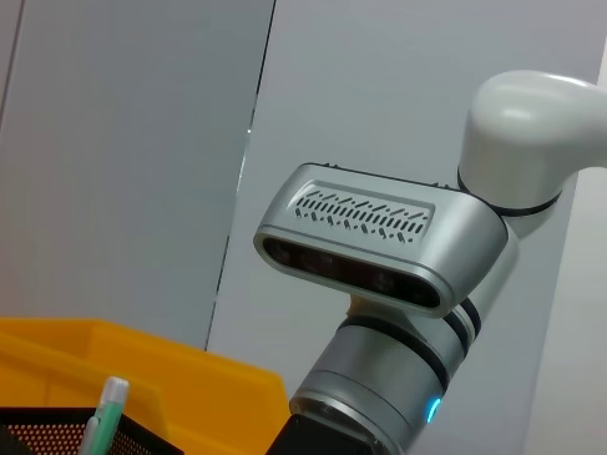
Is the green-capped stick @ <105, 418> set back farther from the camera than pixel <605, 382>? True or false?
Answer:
false
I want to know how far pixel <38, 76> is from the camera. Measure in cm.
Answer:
about 60.3 cm
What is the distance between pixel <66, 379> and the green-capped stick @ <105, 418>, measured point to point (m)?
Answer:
about 0.087 m
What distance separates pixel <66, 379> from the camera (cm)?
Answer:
about 45.0 cm
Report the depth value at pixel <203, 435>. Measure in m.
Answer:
about 0.549 m
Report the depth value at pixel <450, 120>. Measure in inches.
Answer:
about 36.5 in
